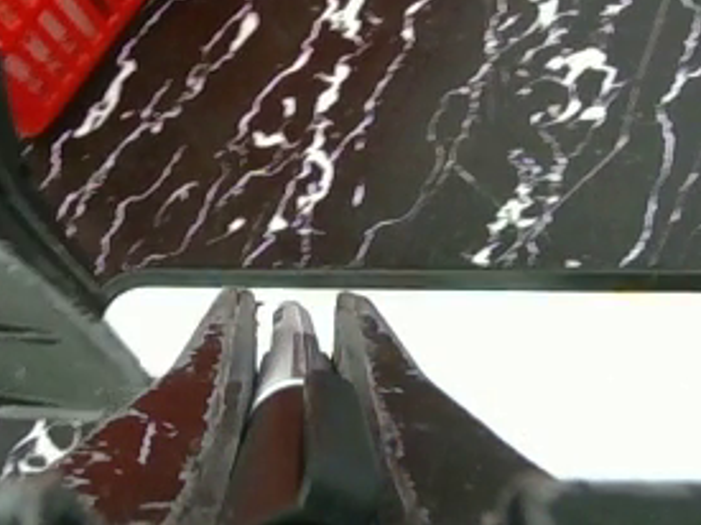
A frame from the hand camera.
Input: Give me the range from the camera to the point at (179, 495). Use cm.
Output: About 8.5 cm from the camera.
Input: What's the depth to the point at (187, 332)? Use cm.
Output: The point at (187, 332) sits about 27.3 cm away.
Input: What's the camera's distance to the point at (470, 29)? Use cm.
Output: Estimated at 47.5 cm.
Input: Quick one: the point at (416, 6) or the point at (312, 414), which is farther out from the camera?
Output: My answer is the point at (416, 6).
